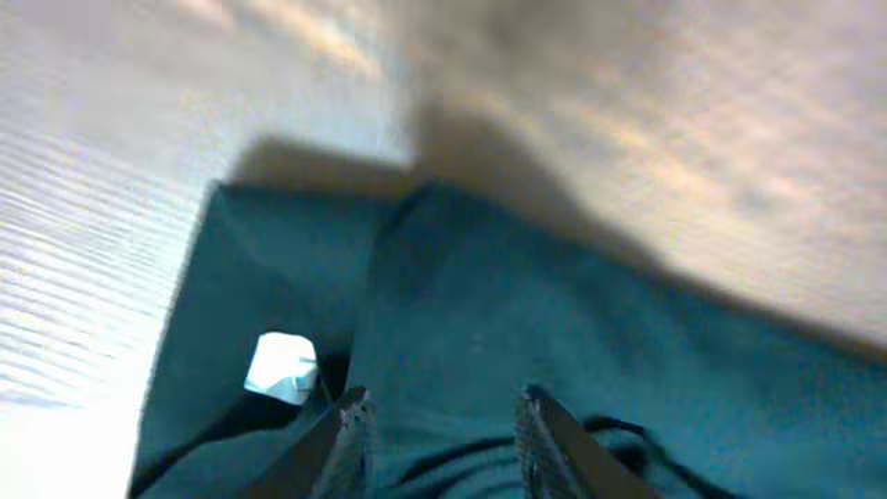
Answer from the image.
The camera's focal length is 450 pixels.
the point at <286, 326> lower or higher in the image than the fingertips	higher
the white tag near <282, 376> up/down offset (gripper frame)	down 2.5 inches
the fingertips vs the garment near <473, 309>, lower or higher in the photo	lower
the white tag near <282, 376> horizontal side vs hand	left
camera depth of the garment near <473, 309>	6.0 inches
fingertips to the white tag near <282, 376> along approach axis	3.2 inches
